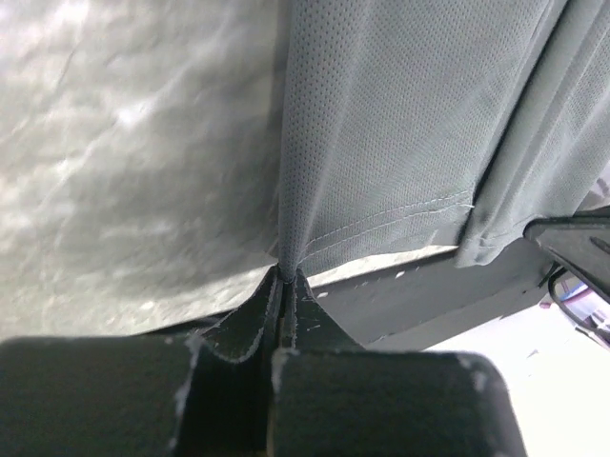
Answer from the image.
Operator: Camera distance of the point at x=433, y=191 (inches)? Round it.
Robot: 7in or so.
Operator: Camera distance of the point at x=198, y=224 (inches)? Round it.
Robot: 5in or so.
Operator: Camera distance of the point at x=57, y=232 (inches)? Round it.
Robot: 4in or so.
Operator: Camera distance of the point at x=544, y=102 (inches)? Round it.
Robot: 6in or so.
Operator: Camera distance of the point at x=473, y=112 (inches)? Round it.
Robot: 6in or so.
